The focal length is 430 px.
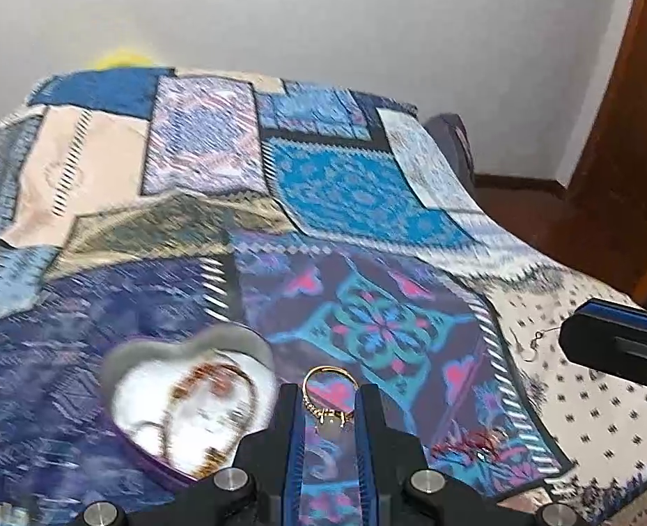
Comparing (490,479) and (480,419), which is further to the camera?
(480,419)

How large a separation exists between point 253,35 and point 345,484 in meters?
1.384

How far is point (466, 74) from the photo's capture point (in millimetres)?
1565

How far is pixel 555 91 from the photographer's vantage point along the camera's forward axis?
5.672 feet

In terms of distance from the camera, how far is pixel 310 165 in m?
0.625

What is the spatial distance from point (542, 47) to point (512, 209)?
0.788 metres

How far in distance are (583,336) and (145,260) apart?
0.282 metres

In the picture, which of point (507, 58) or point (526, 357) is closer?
point (526, 357)

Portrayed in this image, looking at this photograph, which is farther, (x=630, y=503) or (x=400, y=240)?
(x=400, y=240)

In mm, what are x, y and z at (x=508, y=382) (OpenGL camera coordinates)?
(141, -90, -297)

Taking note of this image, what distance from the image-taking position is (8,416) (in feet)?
0.627

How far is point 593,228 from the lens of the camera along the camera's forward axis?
1.843 metres

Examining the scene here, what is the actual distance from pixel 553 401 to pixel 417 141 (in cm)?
58.2

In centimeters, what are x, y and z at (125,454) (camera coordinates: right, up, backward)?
(-10.9, -10.2, -19.8)

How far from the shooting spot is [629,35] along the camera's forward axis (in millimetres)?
1442

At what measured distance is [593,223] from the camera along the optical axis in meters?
1.839

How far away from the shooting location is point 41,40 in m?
1.005

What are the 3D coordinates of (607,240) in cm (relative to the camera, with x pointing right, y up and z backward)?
(137.2, 13.3, -174.4)

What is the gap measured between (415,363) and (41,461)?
241mm

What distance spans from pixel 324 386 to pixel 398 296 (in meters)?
0.107

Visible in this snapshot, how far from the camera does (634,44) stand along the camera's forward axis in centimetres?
142.9

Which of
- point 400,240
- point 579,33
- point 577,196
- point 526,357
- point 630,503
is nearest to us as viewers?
point 630,503

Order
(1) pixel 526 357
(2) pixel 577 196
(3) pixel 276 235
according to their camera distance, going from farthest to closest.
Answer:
(2) pixel 577 196, (3) pixel 276 235, (1) pixel 526 357
